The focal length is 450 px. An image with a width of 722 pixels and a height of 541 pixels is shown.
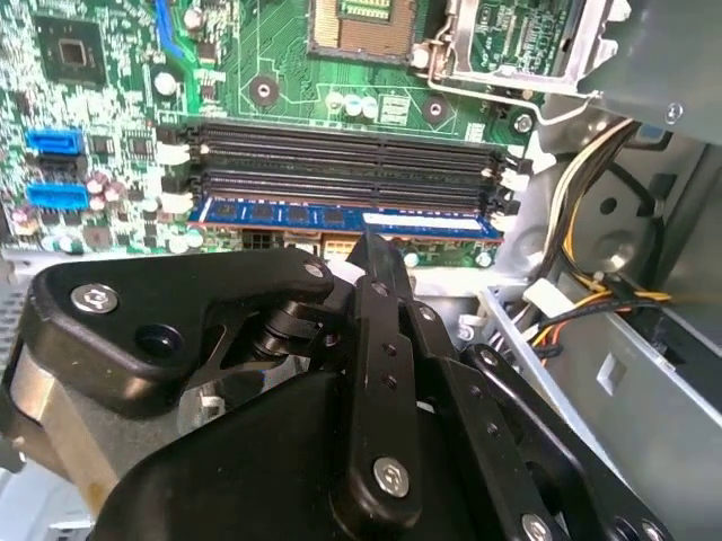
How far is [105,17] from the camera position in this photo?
166 mm

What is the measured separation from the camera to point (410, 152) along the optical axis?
20.6 cm

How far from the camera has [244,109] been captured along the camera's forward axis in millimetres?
190

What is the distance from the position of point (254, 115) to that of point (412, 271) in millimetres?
117

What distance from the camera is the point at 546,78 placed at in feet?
0.59

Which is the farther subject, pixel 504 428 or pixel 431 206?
pixel 431 206

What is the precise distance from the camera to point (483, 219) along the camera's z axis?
8.45 inches

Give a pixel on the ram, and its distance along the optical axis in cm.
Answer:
(327, 215), 19.5 cm

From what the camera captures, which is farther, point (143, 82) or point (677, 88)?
point (143, 82)

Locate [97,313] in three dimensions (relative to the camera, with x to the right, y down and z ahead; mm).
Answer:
(-39, 7, 66)

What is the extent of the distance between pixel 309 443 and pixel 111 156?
0.17 metres

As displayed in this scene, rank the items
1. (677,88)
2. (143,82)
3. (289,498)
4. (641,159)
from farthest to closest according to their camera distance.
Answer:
(641,159), (143,82), (677,88), (289,498)

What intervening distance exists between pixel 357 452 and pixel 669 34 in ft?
0.57

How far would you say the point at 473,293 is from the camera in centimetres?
26.1

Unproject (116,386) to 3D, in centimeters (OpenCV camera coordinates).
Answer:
(-3.5, 1.7, 6.3)

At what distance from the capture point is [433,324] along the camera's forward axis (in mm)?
122

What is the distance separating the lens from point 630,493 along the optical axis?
3.43 inches

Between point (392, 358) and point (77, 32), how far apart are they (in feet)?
0.57
